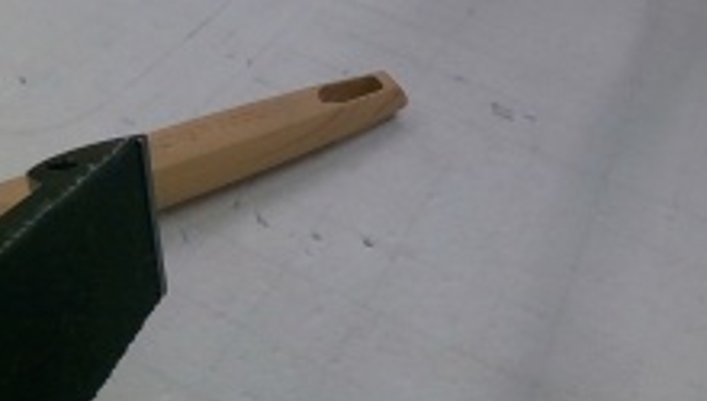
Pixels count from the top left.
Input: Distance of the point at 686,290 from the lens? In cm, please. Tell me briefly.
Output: Estimated at 19.7 cm.
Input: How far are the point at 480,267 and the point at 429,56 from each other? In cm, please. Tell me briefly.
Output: That's roughly 9.3 cm.
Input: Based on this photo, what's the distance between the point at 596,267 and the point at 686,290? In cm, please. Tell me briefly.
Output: 2.7 cm or so.
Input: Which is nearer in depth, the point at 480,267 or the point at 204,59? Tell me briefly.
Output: The point at 480,267 is nearer the lens.
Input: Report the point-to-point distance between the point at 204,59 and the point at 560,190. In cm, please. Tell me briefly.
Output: My estimate is 12.9 cm.
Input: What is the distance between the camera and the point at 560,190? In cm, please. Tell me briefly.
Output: Close to 21.7 cm.
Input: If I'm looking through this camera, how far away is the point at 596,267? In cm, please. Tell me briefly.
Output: Around 19.9 cm.
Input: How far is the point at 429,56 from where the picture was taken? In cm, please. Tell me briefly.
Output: 25.5 cm or so.
